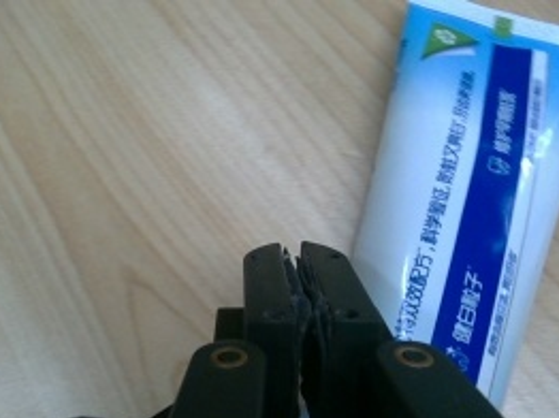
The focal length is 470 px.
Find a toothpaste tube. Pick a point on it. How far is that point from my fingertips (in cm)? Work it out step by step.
Where the fingertips would meet: at (287, 282), depth ≈ 11.2 cm
Toothpaste tube: at (502, 71), depth ≈ 12.9 cm
Ahead = object depth − fingertip depth = 12.9 − 11.2 = 1.7 cm
Right of the fingertips ≈ 6.2 cm
Down from the fingertips ≈ -5.8 cm
Straight-line distance = √(ahead² + right² + down²) = √(1.7² + 6.2² + (-5.8)²) = 8.7 cm
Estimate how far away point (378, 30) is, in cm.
14.9
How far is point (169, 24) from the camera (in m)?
0.16
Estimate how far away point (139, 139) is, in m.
0.15
